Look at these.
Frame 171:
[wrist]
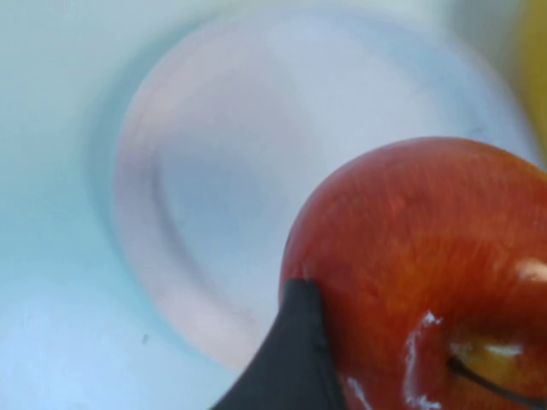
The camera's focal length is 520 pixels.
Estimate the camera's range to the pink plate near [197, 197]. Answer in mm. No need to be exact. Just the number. 250
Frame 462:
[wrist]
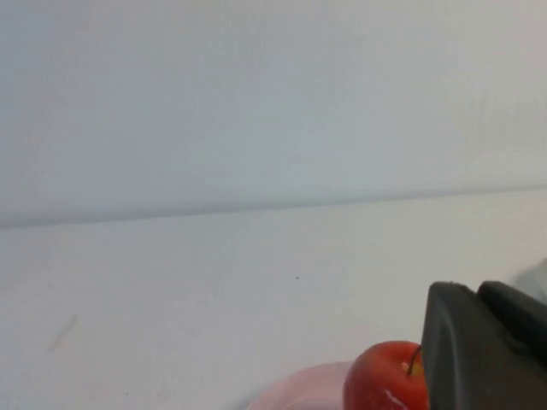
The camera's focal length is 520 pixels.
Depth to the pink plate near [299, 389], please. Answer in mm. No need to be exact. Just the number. 399
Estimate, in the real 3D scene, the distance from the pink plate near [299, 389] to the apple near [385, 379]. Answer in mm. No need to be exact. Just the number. 110
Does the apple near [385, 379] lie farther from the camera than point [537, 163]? no
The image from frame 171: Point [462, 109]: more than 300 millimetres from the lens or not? no
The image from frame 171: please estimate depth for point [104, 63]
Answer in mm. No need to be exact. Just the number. 244
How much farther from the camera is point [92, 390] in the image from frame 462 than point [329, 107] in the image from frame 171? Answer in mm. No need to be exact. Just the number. 195
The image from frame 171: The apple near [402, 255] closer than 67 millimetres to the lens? no
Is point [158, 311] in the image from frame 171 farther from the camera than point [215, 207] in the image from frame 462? no
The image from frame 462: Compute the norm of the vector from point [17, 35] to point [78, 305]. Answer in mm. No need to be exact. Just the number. 326
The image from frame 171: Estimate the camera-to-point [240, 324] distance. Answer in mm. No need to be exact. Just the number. 264
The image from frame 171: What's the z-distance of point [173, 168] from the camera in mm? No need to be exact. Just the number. 248
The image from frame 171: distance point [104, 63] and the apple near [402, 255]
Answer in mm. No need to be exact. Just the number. 194
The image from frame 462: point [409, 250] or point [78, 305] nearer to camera point [78, 305]
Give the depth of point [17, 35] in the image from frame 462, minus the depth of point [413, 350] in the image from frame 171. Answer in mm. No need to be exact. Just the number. 512
